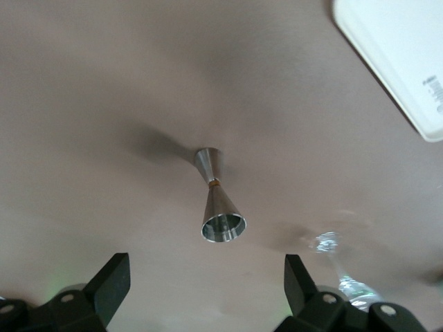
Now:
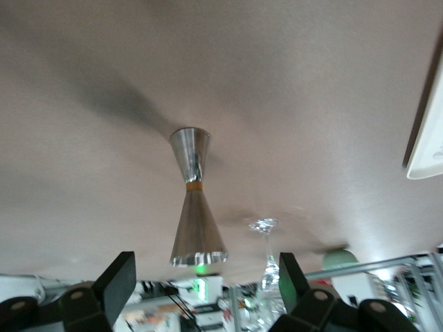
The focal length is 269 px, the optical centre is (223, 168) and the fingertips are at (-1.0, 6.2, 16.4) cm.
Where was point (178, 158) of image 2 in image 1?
[202, 171]
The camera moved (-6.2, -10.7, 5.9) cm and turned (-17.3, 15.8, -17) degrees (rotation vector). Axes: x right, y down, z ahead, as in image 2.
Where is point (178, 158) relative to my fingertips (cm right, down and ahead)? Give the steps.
In image 1: (202, 171)
Lens distortion: small
Without the rotation = (202, 171) rotated by (17.3, -15.8, 17) degrees = (134, 67)
Parallax in y = 67 - 158 = -91 px
Pixels from centre = 67 - 168 = -101 px
Depth = (focal length × move down - pixels from centre × move ahead) / parallax = (269 × (-10.7) - (-101) × 5.9) / (-91) = (-2878.3 - (-595.9)) / (-91) = -2282.4 / (-91) = 25.1 cm
Right of the camera = (x - centre x) × depth / focal length = (178 - 223) × 25.1 / 269 = -4.2 cm
Down from the camera = (y - centre y) × depth / focal length = (158 - 168) × 25.1 / 269 = -0.9 cm
From the fingertips = (right, down, depth) - fingertips = (-4.2, -0.9, 25.1) - (-1.0, 6.2, 16.4) = (-3.2, -7.1, 8.7) cm
If I closed now, would that point be between the fingertips? no
